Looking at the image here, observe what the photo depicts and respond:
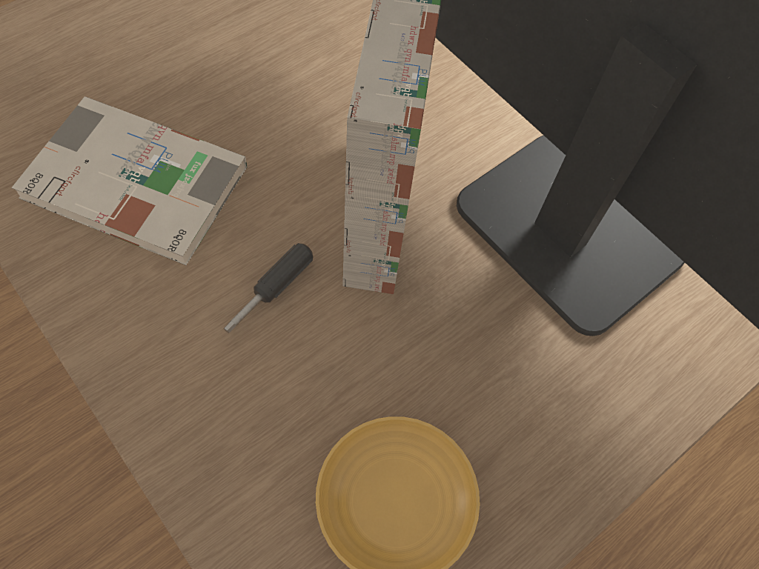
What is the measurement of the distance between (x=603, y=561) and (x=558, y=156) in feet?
2.916

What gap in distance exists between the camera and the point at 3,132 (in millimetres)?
821

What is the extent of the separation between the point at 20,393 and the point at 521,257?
113.9 cm

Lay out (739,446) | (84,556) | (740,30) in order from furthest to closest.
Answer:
(739,446), (84,556), (740,30)

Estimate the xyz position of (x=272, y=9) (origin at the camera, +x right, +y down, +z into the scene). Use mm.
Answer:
(-139, -356, 935)

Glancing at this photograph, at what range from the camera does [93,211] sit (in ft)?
2.483

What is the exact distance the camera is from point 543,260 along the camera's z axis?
773mm

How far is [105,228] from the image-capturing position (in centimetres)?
76.2

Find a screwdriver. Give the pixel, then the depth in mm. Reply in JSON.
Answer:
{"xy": [276, 280], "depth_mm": 729}

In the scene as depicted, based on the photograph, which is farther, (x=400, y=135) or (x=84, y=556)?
(x=84, y=556)

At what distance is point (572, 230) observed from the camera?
746mm

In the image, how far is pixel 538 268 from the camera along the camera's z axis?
2.520 feet

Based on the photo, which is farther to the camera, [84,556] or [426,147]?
[84,556]

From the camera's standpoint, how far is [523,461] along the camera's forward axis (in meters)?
0.682

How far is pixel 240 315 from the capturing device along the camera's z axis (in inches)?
28.22

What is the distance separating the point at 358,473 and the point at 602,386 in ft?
0.852

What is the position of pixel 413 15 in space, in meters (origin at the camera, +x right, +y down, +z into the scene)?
(0.027, -0.212, 0.569)

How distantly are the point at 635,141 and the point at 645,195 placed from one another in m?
0.082

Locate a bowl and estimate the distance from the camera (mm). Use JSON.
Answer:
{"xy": [397, 496], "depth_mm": 657}
